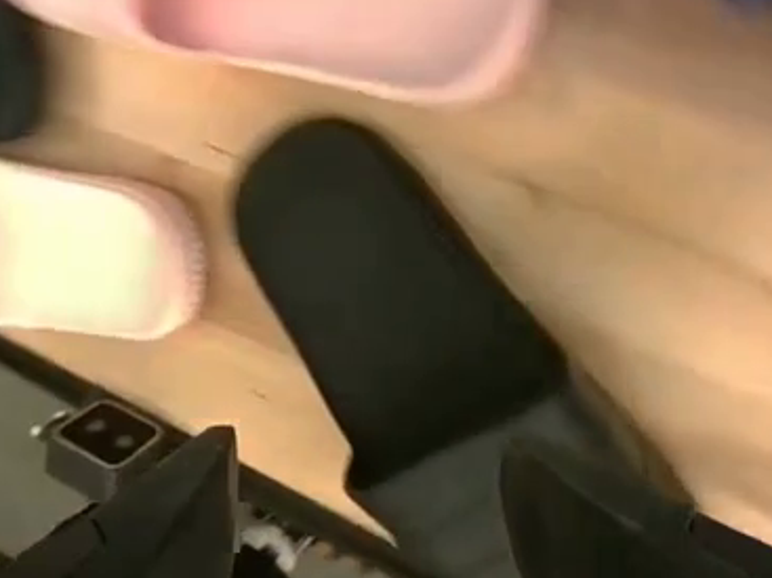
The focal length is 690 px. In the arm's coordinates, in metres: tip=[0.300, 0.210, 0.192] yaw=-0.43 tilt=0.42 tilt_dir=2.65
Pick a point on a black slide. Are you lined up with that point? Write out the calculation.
Black slide: pixel (434, 360)
Spot straight below the gripper: (541, 245)
Offset right in the image ≈ -0.033 m
Offset up in the image ≈ -0.045 m
Image right, in the arm's axes = (cos(yaw), sin(yaw)) = (cos(-0.43), sin(-0.43)) = (0.909, -0.417)
Image up, in the arm's axes = (-sin(yaw), cos(yaw)) = (0.417, 0.909)
Move = offset right × image right + offset up × image up = -0.033 × (0.909, -0.417) + (-0.045) × (0.417, 0.909) = (-0.049, -0.027) m
Goal = tip + move = (0.300, 0.210) + (-0.049, -0.027) = (0.251, 0.183) m
Length of the move = √((-0.049)² + (-0.027)²) = 0.056 m
Lined up (within 0.02 m)? 0.056 ≥ 0.02, so no
